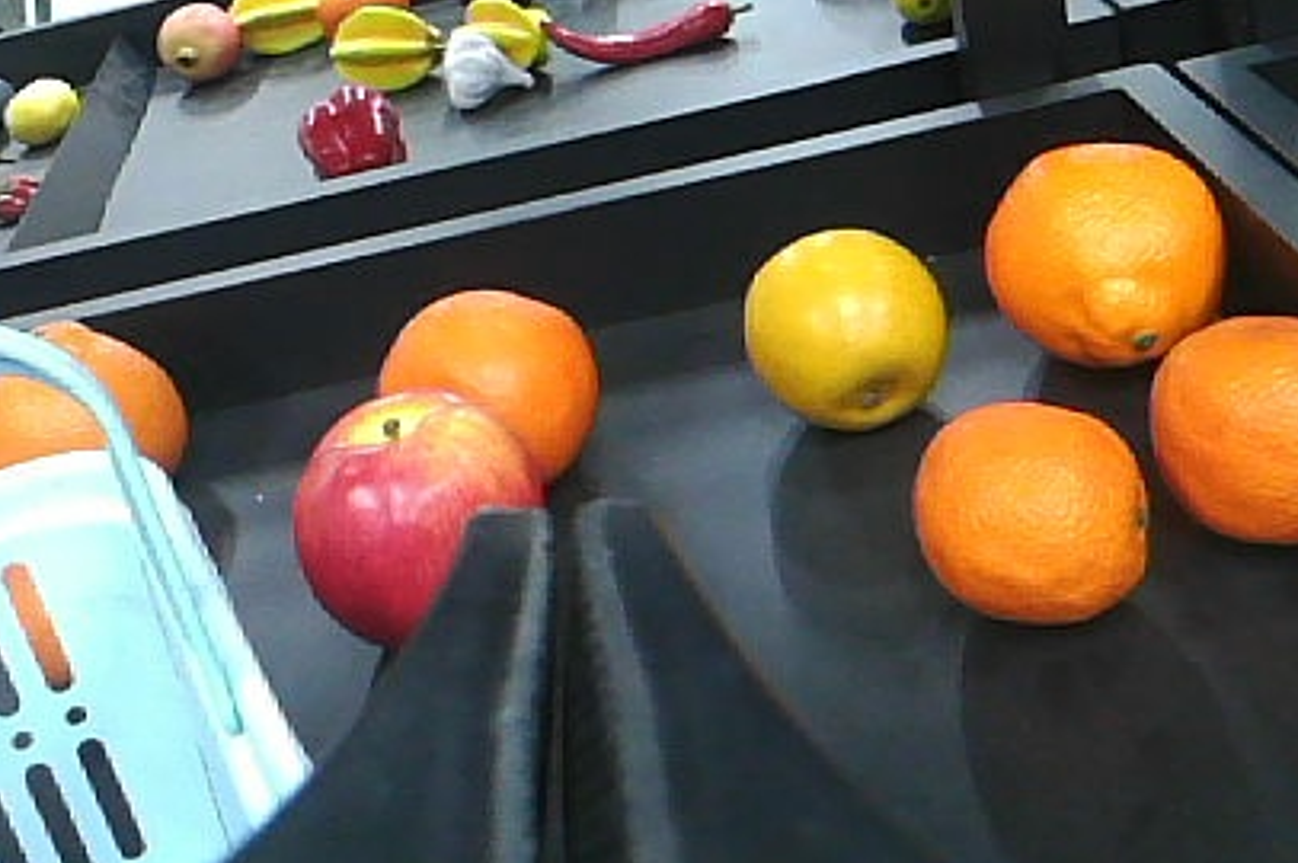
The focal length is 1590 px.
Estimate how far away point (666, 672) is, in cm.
9.1
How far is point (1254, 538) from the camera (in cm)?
53.7
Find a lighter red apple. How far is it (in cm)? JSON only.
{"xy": [410, 461], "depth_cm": 58.9}
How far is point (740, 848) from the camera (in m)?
0.07
